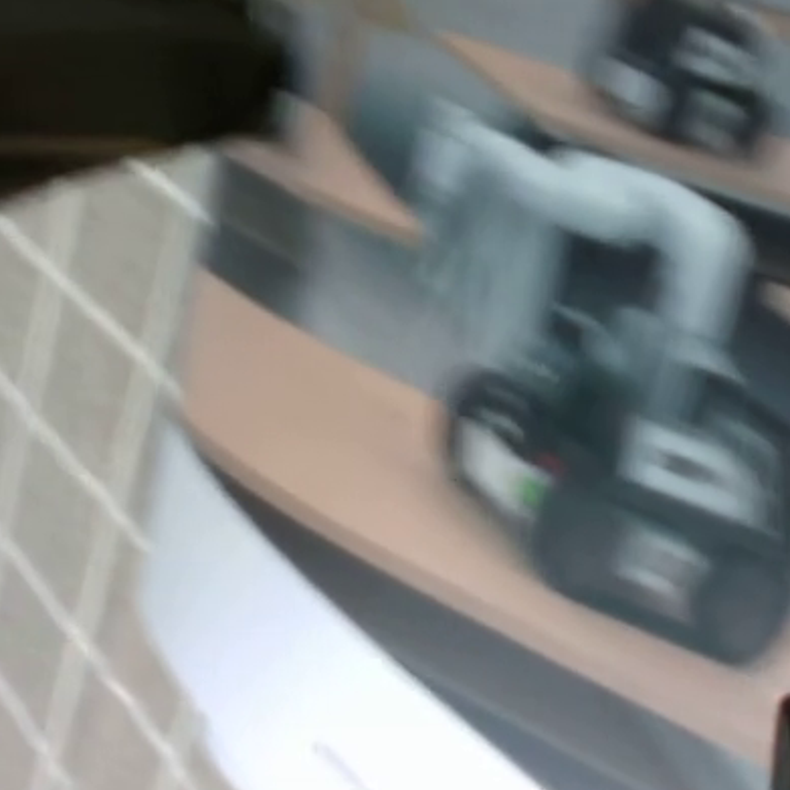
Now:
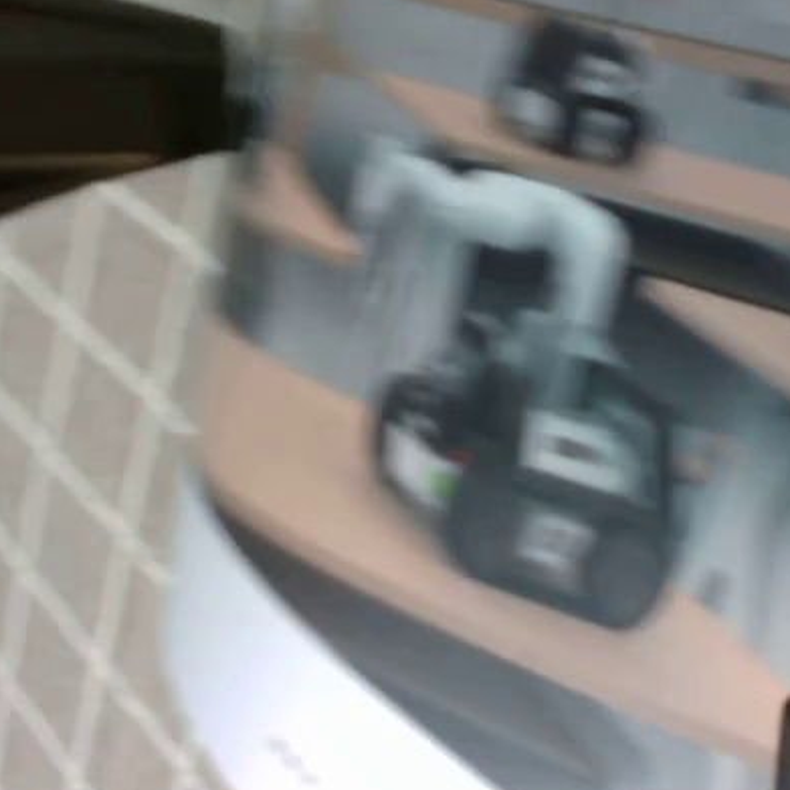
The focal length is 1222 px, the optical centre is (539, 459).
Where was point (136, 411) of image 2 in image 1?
[128, 374]
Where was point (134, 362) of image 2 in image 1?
[124, 322]
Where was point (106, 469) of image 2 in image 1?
[92, 435]
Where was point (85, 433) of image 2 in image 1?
[70, 394]
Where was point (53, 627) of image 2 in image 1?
[28, 598]
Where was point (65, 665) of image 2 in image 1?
[41, 640]
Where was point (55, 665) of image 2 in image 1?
[30, 639]
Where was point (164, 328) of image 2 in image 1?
[163, 287]
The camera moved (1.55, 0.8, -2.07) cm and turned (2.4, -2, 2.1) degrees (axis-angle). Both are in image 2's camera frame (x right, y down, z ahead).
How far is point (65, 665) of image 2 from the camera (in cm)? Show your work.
Same point in image 1: (41, 640)
Lens distortion: small
Without the rotation = (41, 640) rotated by (-2.4, 2, -2.1) degrees = (94, 707)
Shift in y = 707 - 665 = 42 px
Pixels from centre = 707 - 459 = 248 px
Depth = (focal length * move down - pixels from centre * move ahead) / shift = (1222 * 0.8 - 248 * (-2.07)) / 42 = (977.6 - (-513.36)) / 42 = 1490.96 / 42 = 35.5 cm
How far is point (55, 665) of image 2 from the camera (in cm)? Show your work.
Same point in image 1: (30, 639)
Lens distortion: small
Without the rotation = (30, 639) rotated by (-2.4, 2, -2.1) degrees = (84, 707)
Shift in y = 707 - 665 = 42 px
Pixels from centre = 707 - 459 = 248 px
Depth = (focal length * move down - pixels from centre * move ahead) / shift = (1222 * 0.8 - 248 * (-2.07)) / 42 = (977.6 - (-513.36)) / 42 = 1490.96 / 42 = 35.5 cm
